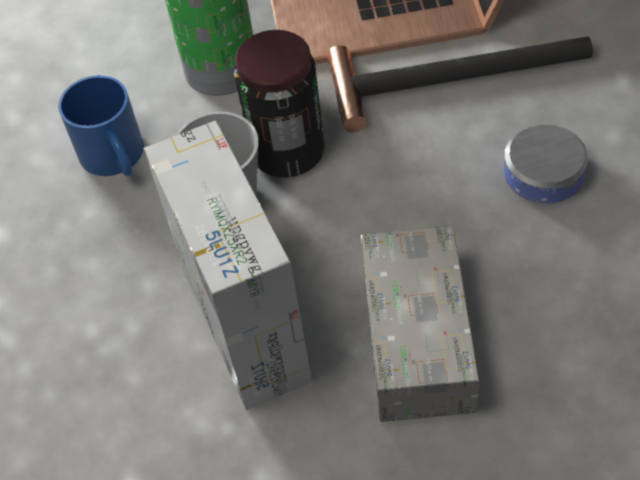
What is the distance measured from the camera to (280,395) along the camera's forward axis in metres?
1.049

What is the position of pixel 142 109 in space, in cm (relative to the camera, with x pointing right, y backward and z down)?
(-20.4, -127.3, -15.0)

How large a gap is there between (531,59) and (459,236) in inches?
9.61

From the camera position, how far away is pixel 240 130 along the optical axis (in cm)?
114.3

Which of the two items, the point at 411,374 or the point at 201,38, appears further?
the point at 201,38

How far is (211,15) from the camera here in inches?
46.22

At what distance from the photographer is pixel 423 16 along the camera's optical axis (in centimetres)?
130.6

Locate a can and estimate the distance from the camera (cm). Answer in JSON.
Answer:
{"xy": [545, 163], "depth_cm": 113.9}

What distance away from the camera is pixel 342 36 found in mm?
1298

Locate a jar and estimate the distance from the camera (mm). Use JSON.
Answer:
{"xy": [281, 101], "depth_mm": 1093}

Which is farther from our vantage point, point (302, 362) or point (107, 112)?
point (107, 112)

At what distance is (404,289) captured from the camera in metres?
1.029

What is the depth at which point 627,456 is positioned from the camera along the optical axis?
989mm

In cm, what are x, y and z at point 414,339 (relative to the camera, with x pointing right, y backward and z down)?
(8.5, -99.8, 9.0)

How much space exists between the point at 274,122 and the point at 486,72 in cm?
27.5

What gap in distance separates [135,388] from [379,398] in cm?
24.5

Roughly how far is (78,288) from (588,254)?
52.0cm

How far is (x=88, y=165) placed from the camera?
1.212 meters
